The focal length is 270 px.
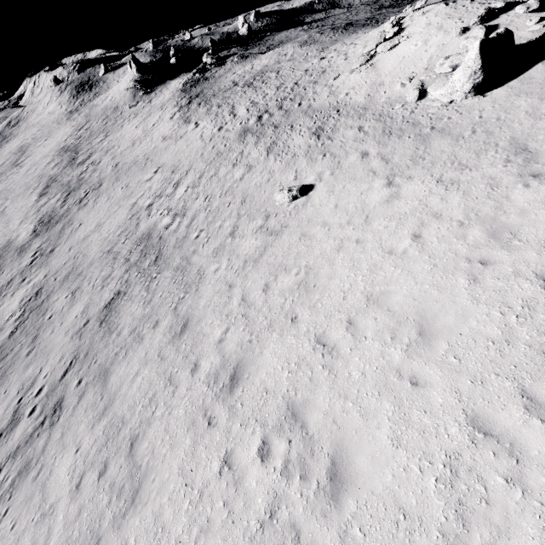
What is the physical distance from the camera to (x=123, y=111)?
4662 centimetres

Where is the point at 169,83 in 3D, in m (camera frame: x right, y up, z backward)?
(-18.45, 33.79, -48.59)

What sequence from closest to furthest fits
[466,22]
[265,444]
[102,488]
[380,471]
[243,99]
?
[380,471] < [265,444] < [102,488] < [466,22] < [243,99]

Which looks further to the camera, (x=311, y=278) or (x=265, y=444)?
(x=311, y=278)

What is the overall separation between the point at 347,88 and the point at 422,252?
18.2 metres

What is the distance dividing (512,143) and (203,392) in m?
14.9

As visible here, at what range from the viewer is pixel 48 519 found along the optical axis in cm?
866

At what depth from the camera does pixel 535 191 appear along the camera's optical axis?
8664 millimetres

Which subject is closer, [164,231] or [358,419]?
[358,419]

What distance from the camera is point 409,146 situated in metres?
13.7

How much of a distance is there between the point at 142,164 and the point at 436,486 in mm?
32363

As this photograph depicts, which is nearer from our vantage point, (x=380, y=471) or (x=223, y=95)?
(x=380, y=471)

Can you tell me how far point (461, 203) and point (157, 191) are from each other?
22165 mm

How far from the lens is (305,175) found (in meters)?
16.3

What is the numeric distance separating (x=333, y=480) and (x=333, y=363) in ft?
9.03

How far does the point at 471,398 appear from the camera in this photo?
584 centimetres

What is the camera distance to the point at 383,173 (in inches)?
522

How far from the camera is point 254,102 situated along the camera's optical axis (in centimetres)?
2802

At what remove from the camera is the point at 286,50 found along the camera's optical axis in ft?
126

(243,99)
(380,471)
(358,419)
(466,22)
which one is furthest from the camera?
(243,99)

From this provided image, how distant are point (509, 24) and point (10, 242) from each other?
4168 centimetres

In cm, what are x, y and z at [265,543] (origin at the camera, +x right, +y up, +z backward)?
(-15, -579, -582)

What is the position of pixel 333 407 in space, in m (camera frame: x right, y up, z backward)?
(1.58, -3.50, -7.07)
